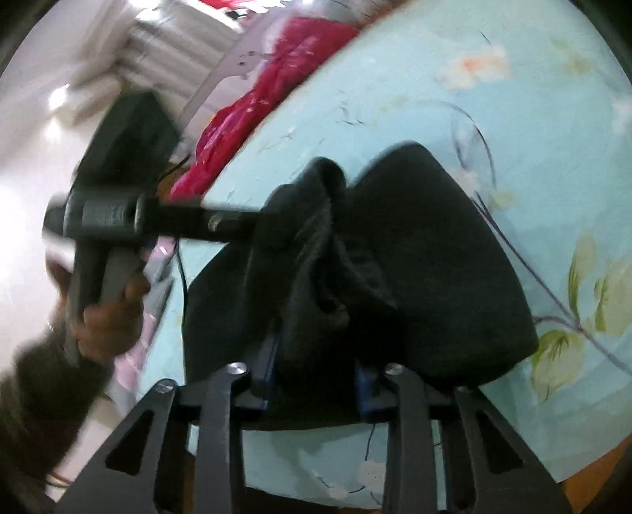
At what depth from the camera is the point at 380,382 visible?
0.08 m

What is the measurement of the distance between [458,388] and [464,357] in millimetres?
12

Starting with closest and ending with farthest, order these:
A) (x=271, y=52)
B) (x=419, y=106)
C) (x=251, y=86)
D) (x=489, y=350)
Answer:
(x=489, y=350) < (x=419, y=106) < (x=271, y=52) < (x=251, y=86)

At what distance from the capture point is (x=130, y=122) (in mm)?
87

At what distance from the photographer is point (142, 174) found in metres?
0.12

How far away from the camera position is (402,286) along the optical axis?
0.10 meters

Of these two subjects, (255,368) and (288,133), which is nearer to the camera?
(255,368)

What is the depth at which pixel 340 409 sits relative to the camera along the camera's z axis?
11.0 cm

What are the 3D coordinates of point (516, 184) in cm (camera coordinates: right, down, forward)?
(11.1, -4.2, 9.4)

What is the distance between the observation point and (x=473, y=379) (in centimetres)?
7.1

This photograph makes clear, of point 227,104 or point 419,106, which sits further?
point 227,104

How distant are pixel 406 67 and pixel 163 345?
0.80m

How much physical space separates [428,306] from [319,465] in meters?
0.14

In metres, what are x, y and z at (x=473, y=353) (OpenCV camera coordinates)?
(0.060, 0.035, 0.071)

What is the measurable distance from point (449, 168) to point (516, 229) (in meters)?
0.07

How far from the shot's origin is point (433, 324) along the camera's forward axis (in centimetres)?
8.8

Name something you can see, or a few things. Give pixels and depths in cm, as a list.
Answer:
- black pants (414,253): 10.7 cm
- red blanket (276,79): 73.7 cm

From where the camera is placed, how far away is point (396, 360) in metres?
0.09
